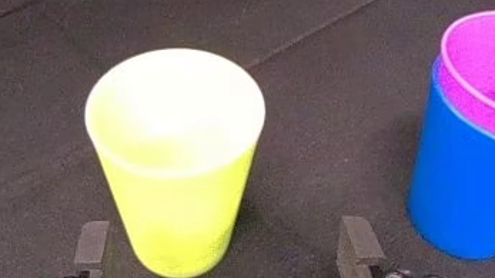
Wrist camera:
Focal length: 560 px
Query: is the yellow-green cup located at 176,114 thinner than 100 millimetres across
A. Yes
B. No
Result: A
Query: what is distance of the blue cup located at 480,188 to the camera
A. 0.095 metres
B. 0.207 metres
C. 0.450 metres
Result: B
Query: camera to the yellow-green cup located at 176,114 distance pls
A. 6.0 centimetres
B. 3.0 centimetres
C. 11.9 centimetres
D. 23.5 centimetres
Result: D
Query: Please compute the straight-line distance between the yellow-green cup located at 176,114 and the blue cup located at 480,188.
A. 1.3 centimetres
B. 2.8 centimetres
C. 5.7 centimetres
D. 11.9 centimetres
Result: D
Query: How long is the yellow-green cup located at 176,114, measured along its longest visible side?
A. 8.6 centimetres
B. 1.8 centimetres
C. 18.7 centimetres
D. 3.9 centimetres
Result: A
